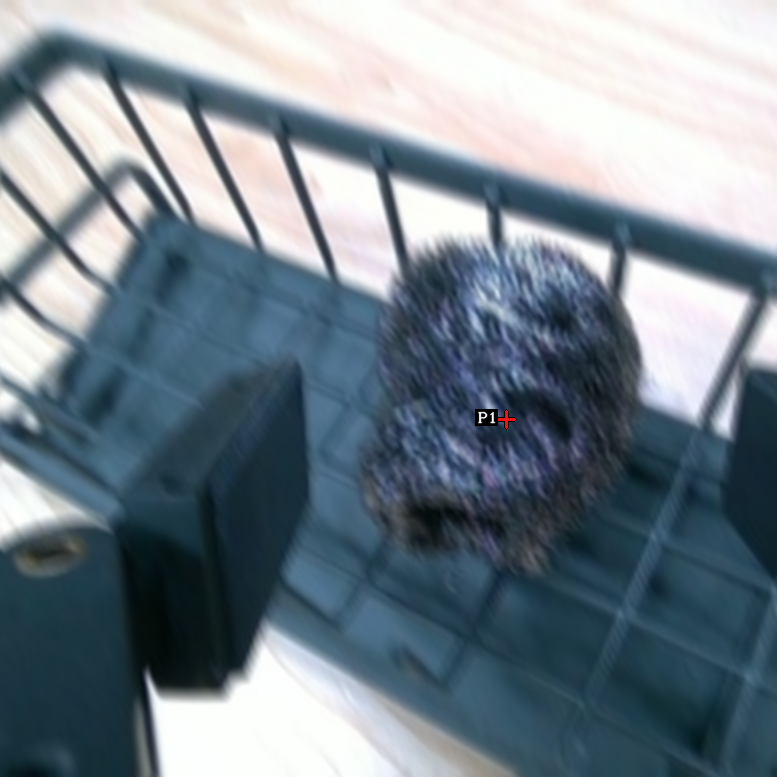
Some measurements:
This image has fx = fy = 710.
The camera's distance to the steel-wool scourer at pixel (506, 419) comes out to 0.12 meters.
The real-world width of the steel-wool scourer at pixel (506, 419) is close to 0.05 meters.
